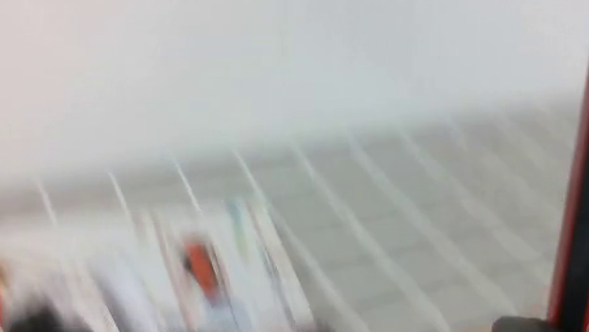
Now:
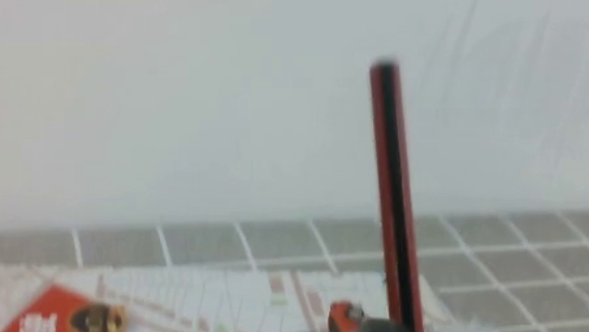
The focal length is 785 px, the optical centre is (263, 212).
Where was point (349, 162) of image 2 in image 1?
[198, 104]
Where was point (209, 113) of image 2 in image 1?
[63, 80]
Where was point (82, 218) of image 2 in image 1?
out of view
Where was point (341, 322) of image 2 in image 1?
[192, 245]
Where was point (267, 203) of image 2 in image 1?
[132, 148]
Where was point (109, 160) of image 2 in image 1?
out of view
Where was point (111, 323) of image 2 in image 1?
out of view
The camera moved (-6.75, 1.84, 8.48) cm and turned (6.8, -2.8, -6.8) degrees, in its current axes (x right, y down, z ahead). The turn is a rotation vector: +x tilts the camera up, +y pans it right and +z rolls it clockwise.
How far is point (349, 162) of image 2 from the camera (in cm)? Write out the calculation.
Match in image 1: (198, 104)
Lens distortion: small
Corrected for the turn = (198, 104) rotated by (-6.8, 2.8, 6.8) degrees = (244, 193)
Shift in x = 244 - 349 = -105 px
Pixels from centre = 244 - 263 = -19 px
Depth = (focal length * move right - pixels from centre * move ahead) / shift = (785 * (-6.75) - (-19) * 8.48) / (-105) = (-5298.75 - (-161.12)) / (-105) = -5137.63 / (-105) = 48.9 cm
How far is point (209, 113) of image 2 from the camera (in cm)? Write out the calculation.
Match in image 1: (63, 80)
Lens distortion: small
Corrected for the turn = (63, 80) rotated by (-6.8, 2.8, 6.8) degrees = (117, 155)
Shift in x = 117 - 209 = -92 px
Pixels from centre = 117 - 263 = -146 px
Depth = (focal length * move right - pixels from centre * move ahead) / shift = (785 * (-6.75) - (-146) * 8.48) / (-92) = (-5298.75 - (-1238.08)) / (-92) = -4060.67 / (-92) = 44.1 cm
